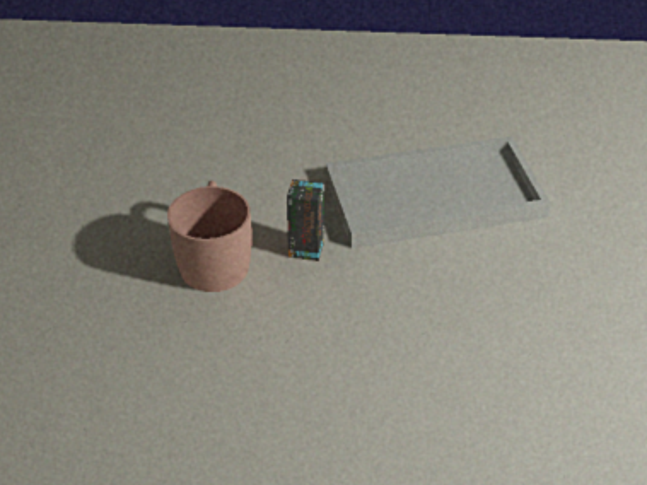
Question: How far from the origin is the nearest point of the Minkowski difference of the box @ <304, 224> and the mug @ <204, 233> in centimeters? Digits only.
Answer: 4

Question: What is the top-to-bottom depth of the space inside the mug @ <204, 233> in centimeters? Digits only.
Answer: 8

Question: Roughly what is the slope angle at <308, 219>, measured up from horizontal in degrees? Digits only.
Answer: 90

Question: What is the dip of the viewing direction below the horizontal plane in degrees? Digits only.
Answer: 42

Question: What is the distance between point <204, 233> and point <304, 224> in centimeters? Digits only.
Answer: 12

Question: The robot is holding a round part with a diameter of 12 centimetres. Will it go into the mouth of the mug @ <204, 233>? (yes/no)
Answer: no

